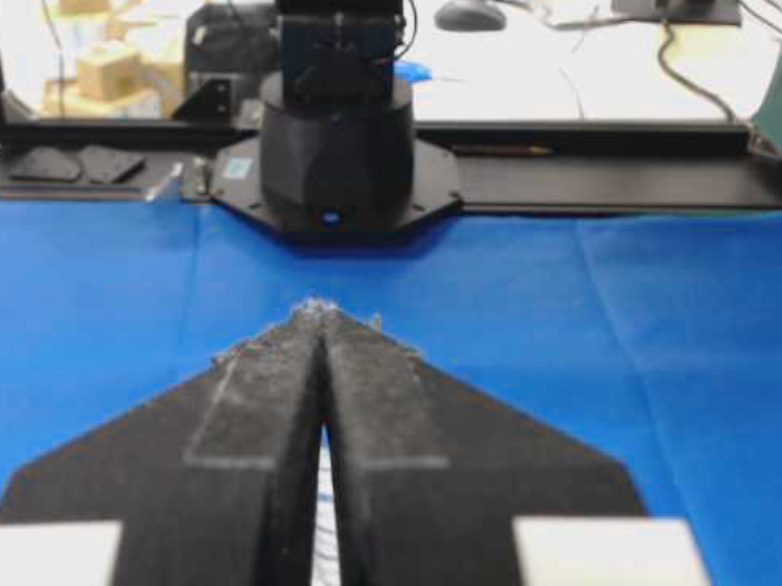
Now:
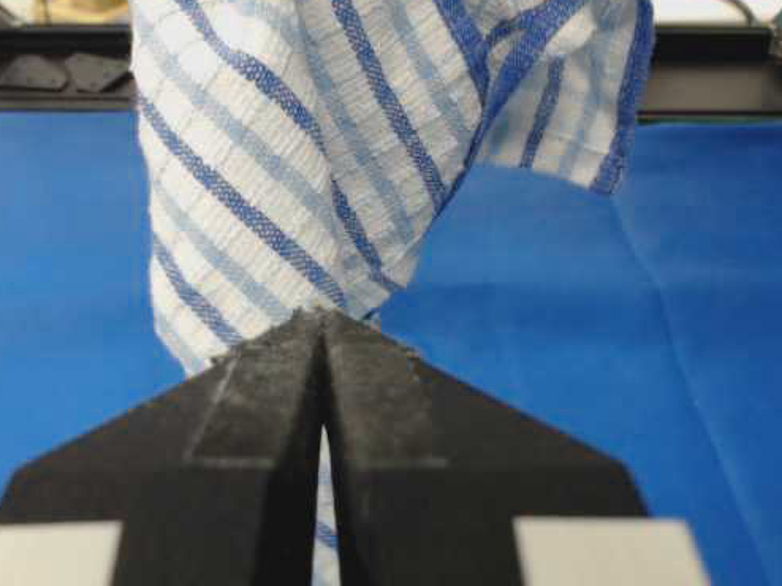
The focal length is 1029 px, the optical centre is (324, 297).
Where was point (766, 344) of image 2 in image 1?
[742, 425]
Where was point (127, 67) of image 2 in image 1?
[138, 159]
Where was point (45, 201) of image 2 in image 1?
[58, 287]
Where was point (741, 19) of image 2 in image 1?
[722, 117]
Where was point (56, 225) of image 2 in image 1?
[69, 309]
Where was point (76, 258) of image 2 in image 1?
[88, 341]
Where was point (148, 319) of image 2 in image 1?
hidden
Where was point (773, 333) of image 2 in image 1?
[749, 415]
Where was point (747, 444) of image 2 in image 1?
[724, 520]
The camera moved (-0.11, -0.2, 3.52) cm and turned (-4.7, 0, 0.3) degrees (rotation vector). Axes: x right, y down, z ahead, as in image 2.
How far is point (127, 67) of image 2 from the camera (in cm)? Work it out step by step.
In image 1: (138, 159)
Lens distortion: small
Corrected for the turn = (138, 159) rotated by (4.7, 0, -0.3) degrees = (134, 73)
Disparity in x = 134 - 127 = 7 px, too small to triangulate
Depth: about 94.8 cm
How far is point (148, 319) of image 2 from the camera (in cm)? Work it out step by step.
In image 1: hidden, so can't triangulate
Depth: about 60.6 cm
